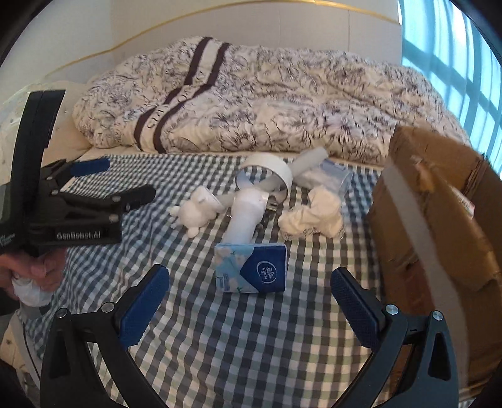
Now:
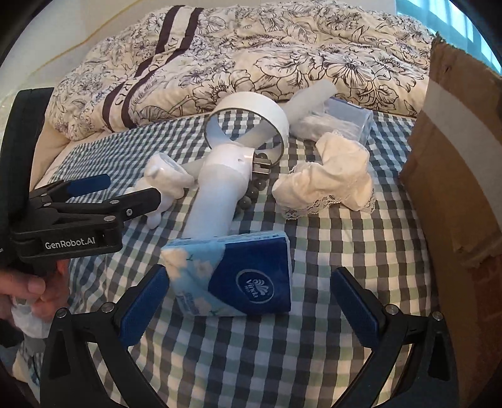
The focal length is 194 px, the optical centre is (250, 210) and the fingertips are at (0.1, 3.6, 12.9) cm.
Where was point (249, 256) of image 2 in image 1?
[265, 254]
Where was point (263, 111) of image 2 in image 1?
[276, 169]
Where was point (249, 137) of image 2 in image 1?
[265, 184]
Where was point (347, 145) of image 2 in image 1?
[328, 196]
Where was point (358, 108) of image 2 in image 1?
[341, 169]
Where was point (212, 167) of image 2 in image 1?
[241, 202]
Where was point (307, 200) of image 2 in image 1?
[299, 229]
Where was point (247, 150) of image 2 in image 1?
[264, 193]
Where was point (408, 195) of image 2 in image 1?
[370, 229]
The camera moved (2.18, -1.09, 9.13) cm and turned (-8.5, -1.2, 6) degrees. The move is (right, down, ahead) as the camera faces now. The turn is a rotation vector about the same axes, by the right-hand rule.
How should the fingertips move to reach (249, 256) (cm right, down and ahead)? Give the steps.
Same point in image 1: (265, 254)
Lens distortion: small
Corrected for the turn = (265, 254) rotated by (8.5, 1.2, -6) degrees = (272, 223)
Parallax in y = 223 - 256 = -33 px
Pixels from centre = 223 - 210 = 13 px
Depth = (focal length · move down - pixels from centre · move ahead) / parallax = (194 · (-1.09) - 13 · 9.13) / (-33) = (-211.46 - 118.69) / (-33) = -330.15 / (-33) = 10.0 cm
Right of the camera = (x - centre x) · depth / focal length = (249 - 250) · 10.0 / 194 = -0.1 cm
Down from the camera = (y - centre y) · depth / focal length = (256 - 210) · 10.0 / 194 = 2.4 cm
From the fingertips = (right, down, depth) - fingertips = (-0.1, 2.4, 10.0) - (0.1, 3.6, 12.9) = (-0.2, -1.2, -2.9) cm
Between the fingers? no
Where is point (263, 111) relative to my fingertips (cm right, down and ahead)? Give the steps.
Same point in image 1: (276, 169)
Lens distortion: too large to triangulate
Depth by eye ≈ 14.3 cm
Right of the camera ≈ 1.0 cm
Down from the camera ≈ -8.1 cm
From the fingertips = (right, down, depth) - fingertips = (1.0, -8.1, 14.3) - (0.1, 3.6, 12.9) = (0.9, -11.7, 1.4) cm
Between the fingers? no
